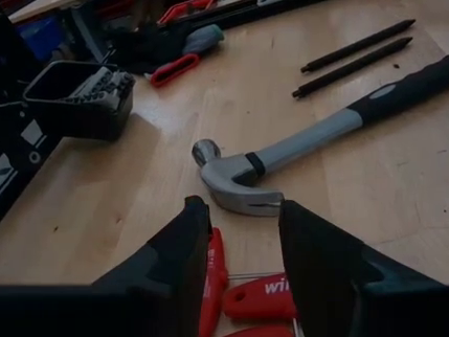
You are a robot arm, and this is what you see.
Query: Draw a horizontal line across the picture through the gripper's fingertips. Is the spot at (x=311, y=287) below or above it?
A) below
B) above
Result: A
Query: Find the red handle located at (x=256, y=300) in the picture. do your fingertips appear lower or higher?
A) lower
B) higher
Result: B
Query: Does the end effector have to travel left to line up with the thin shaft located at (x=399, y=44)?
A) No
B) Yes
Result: A
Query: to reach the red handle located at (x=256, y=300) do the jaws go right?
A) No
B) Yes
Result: B
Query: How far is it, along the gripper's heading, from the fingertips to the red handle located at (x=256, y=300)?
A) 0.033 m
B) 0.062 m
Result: B
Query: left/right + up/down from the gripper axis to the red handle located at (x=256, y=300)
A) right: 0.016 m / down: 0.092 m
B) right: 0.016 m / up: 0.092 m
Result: A
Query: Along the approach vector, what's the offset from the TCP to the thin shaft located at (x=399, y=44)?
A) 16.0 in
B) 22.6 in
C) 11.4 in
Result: C
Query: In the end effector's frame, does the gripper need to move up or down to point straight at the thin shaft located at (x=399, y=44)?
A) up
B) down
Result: A
